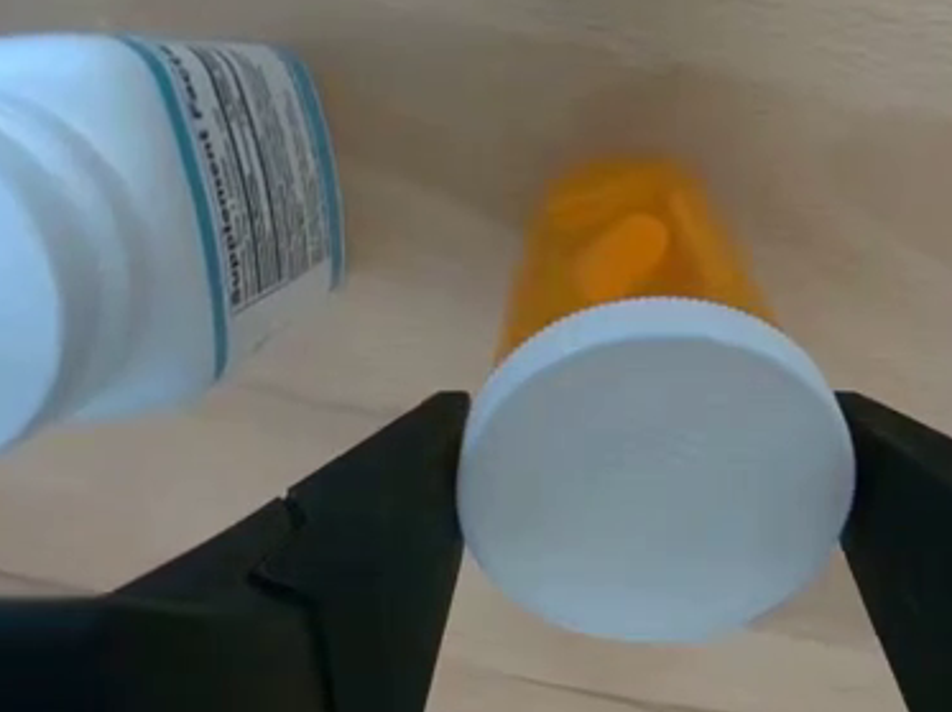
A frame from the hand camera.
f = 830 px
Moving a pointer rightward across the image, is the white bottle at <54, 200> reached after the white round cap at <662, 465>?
no

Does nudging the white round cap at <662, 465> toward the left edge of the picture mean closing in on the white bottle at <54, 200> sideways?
yes

